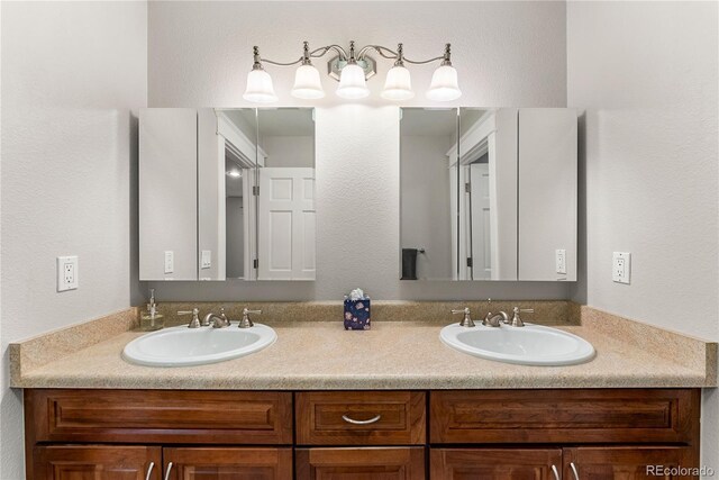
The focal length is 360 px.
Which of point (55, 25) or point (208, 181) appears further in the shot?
point (208, 181)

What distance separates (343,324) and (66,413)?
950 millimetres

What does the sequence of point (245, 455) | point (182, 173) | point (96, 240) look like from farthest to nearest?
point (182, 173) → point (96, 240) → point (245, 455)

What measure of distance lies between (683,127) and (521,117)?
61 cm

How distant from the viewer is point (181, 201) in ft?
5.09

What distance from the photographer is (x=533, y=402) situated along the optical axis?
40.1 inches

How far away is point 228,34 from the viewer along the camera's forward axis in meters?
1.62

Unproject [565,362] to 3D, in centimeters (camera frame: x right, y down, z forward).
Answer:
(61, 36, 105)

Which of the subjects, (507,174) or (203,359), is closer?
(203,359)

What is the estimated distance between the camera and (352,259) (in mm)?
1621

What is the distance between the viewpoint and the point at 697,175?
3.27 feet

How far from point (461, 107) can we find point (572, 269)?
84cm

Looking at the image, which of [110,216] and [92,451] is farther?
[110,216]

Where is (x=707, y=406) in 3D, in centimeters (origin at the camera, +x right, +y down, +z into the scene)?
(97, 46, 100)

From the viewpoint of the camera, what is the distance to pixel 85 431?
40.8 inches

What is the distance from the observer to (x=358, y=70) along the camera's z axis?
148cm

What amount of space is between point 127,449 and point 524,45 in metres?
2.12

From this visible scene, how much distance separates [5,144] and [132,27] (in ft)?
2.74

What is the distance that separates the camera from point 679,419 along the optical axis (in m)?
1.01

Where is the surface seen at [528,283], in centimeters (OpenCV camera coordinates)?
(77, 20, 164)

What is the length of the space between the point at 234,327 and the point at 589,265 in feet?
4.91

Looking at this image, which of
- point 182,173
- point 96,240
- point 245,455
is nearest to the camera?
point 245,455

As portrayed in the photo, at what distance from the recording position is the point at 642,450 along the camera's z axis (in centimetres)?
102
